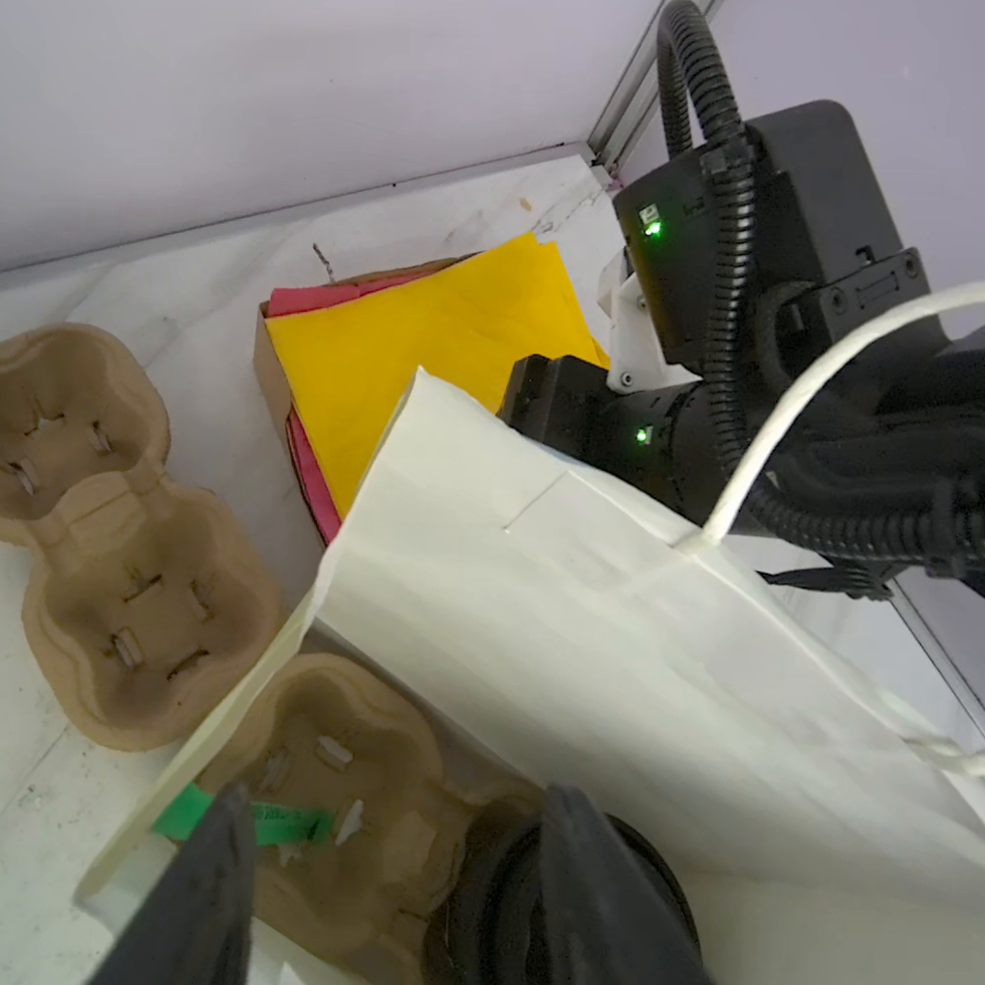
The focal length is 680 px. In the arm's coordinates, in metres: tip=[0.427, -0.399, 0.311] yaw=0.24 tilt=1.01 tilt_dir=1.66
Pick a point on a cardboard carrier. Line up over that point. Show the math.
Cardboard carrier: pixel (349, 754)
Where the gripper would land: (263, 856)
Error right in the picture ≈ 0.040 m
Error up in the picture ≈ 0.044 m
Picture right, in the arm's axes = (cos(yaw), sin(yaw)) = (cos(0.24), sin(0.24)) = (0.971, 0.238)
Picture up, in the arm's axes = (-sin(yaw), cos(yaw)) = (-0.238, 0.971)
Move = error right · picture right + error up · picture up = 0.040 · (0.971, 0.238) + 0.044 · (-0.238, 0.971) = (0.028, 0.052) m
Target = tip + move = (0.427, -0.399) + (0.028, 0.052) = (0.455, -0.347) m
Length of the move = √(0.028² + 0.052²) = 0.059 m
Lined up to begin with (within 0.02 m)? 0.059 ≥ 0.02, so no
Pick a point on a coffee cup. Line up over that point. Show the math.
Coffee cup: pixel (489, 934)
Where the gripper would land: (263, 856)
Error right in the picture ≈ 0.075 m
Error up in the picture ≈ -0.023 m
Picture right, in the arm's axes = (cos(yaw), sin(yaw)) = (cos(0.24), sin(0.24)) = (0.971, 0.238)
Picture up, in the arm's axes = (-sin(yaw), cos(yaw)) = (-0.238, 0.971)
Move = error right · picture right + error up · picture up = 0.075 · (0.971, 0.238) + (-0.023) · (-0.238, 0.971) = (0.078, -0.004) m
Target = tip + move = (0.427, -0.399) + (0.078, -0.004) = (0.505, -0.403) m
Length of the move = √(0.078² + (-0.004)²) = 0.078 m
Lined up to begin with (within 0.02 m)? 0.078 ≥ 0.02, so no
